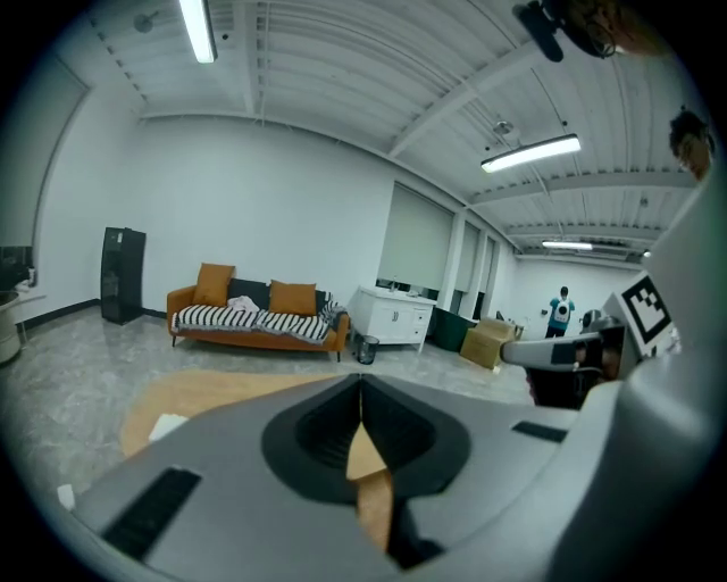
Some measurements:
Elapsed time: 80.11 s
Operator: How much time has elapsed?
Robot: 80.11 s
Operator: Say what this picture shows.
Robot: It shows a wide-angle view past a gripper into a bright white room with an orange sofa, a white cabinet, a cardboard box and a few people.
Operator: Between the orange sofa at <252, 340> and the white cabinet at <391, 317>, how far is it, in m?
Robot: 1.52 m
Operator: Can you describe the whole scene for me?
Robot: A gripper fills the lower part of a fisheye view of a large white room with a grey floor. An orange sofa with matching cushions and a striped cover stands against the wall, with a tall dark cabinet-like unit on one side and a white cabinet on the other. Long ceiling lights are on, and people can be seen toward the right.
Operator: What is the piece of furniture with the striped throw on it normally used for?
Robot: Sitting or lounging
